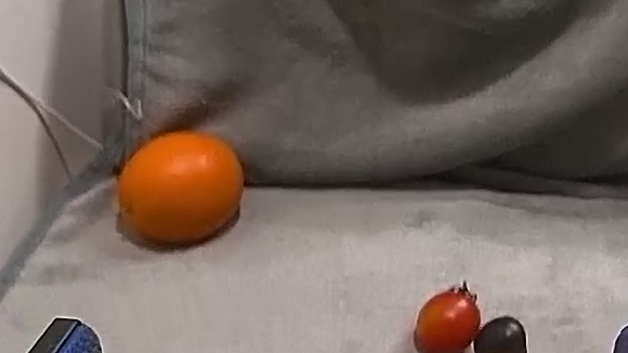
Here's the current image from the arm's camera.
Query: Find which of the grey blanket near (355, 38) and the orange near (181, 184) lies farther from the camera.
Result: The grey blanket, I'd say.
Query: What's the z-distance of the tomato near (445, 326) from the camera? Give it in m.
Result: Somewhere near 0.312 m.
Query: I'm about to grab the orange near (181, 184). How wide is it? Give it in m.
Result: I'd put it at 0.074 m.
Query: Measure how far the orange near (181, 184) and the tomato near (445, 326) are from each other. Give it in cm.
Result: Just about 16.5 cm.
